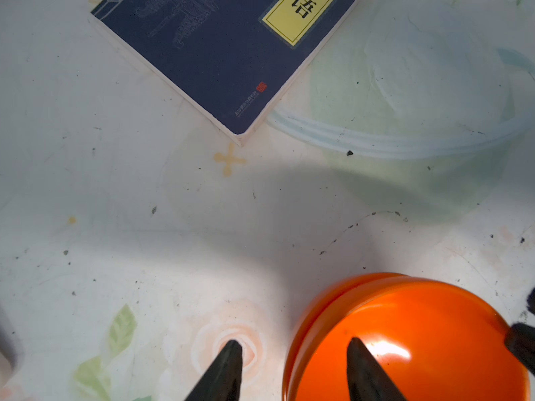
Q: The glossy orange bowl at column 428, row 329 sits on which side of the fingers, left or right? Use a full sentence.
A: Aligning the TCP with the glossy orange bowl requires a shift to the right.
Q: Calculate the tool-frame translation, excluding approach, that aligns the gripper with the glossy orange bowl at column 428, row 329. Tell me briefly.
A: Go 79 mm right and 29 mm down.
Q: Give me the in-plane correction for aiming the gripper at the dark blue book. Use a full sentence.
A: In the wrist camera view, aligning the jaws with the dark blue book takes a move of 45 mm left and 111 mm up.
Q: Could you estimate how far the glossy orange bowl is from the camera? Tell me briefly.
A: The glossy orange bowl sits 132 mm from the camera.
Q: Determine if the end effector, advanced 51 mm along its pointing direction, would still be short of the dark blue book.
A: yes
